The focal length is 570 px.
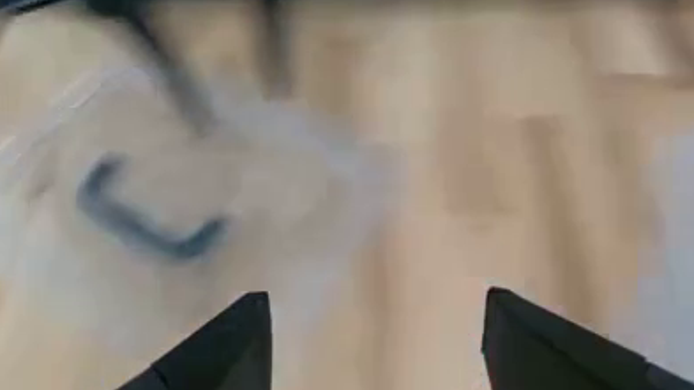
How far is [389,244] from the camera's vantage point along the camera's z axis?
1.156ft

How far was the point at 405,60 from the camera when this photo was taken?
0.446 m

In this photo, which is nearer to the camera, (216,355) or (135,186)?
(216,355)

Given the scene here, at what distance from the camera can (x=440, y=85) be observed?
0.429m

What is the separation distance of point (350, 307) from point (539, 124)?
7.44 inches

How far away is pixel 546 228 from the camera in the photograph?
0.355m

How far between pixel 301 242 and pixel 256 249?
0.028m

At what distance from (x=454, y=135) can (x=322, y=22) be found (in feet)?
0.513

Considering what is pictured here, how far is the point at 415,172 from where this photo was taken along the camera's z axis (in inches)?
15.14

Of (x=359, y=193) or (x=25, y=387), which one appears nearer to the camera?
(x=25, y=387)

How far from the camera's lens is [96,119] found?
42.4cm

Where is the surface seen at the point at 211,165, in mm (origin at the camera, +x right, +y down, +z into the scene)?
(-94, -20, 395)

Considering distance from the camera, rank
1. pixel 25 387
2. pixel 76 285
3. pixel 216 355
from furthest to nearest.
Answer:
pixel 76 285 → pixel 25 387 → pixel 216 355

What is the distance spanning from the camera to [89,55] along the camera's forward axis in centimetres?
46.6

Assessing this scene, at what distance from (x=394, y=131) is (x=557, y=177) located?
0.112 meters

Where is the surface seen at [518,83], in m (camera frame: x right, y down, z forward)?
(0.125, -0.081, 0.427)

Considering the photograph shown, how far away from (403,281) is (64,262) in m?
0.212

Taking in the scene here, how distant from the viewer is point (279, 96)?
43.0 centimetres

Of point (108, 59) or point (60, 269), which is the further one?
point (108, 59)

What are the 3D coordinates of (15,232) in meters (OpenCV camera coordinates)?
(-0.219, 0.024, 0.367)

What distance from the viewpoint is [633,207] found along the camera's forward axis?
1.186ft

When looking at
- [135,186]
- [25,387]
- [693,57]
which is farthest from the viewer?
[693,57]

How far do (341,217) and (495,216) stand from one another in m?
0.096
